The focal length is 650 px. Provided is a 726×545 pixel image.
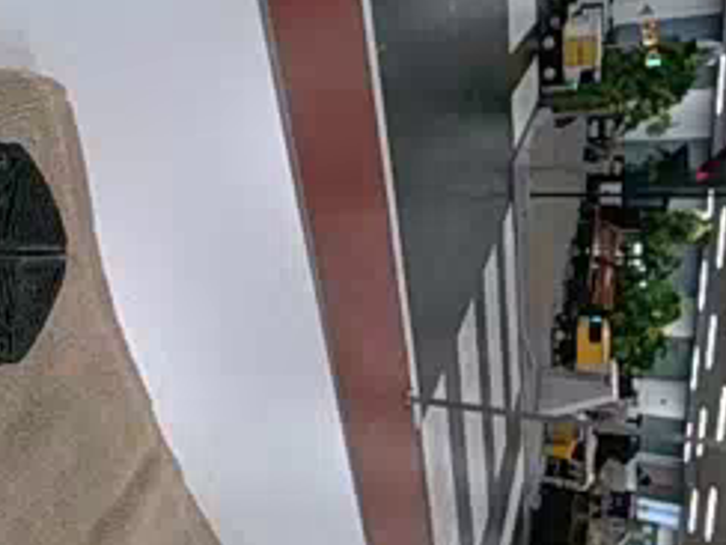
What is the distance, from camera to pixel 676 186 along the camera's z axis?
6274 mm

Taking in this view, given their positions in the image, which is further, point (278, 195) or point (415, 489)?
point (415, 489)

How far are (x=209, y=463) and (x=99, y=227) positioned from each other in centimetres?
18.0

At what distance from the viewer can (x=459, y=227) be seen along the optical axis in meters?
4.690

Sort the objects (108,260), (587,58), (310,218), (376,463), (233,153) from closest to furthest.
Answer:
1. (108,260)
2. (233,153)
3. (310,218)
4. (376,463)
5. (587,58)

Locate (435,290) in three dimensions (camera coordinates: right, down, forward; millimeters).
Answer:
(435, 108, 4109)

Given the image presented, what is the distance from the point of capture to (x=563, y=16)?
29.749ft

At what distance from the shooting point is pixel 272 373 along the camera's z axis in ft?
1.576

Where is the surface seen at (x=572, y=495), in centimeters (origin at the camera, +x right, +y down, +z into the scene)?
(276.8, 299.4, 914.4)

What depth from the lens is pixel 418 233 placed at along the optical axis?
3.694m

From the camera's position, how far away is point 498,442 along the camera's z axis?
252.58 inches

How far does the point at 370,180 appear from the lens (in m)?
2.940

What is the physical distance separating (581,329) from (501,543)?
3.216 meters

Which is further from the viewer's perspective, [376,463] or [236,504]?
[376,463]

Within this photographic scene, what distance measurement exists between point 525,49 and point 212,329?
7551mm

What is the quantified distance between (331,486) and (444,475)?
410.5cm

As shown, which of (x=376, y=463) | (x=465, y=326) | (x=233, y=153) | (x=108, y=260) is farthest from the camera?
(x=465, y=326)

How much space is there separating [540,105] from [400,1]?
5.517 metres

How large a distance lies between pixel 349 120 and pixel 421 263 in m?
1.314

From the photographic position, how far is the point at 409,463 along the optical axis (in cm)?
368.7

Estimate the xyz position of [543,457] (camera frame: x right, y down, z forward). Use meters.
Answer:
(2.276, 2.376, 8.731)

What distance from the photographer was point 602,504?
957.5 cm

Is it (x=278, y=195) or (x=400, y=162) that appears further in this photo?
(x=400, y=162)
